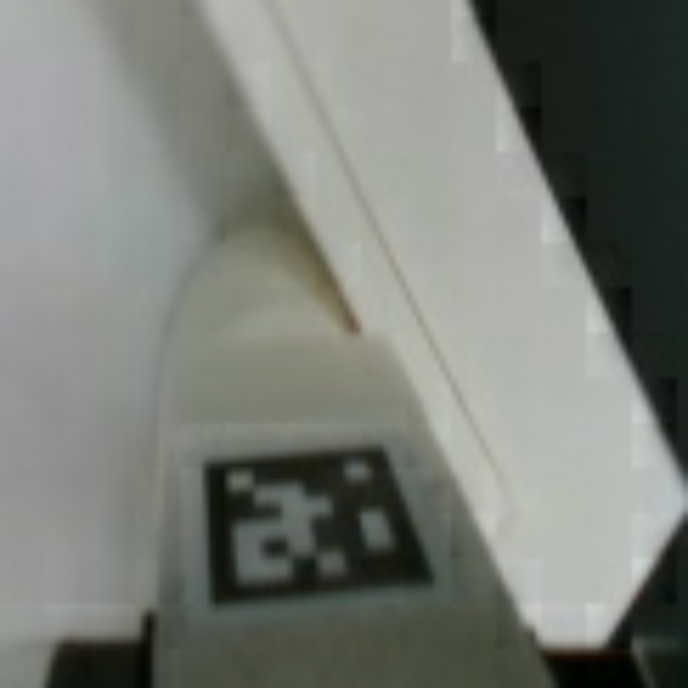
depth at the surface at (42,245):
14 cm
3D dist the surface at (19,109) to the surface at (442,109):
6 cm
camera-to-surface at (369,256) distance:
12 cm
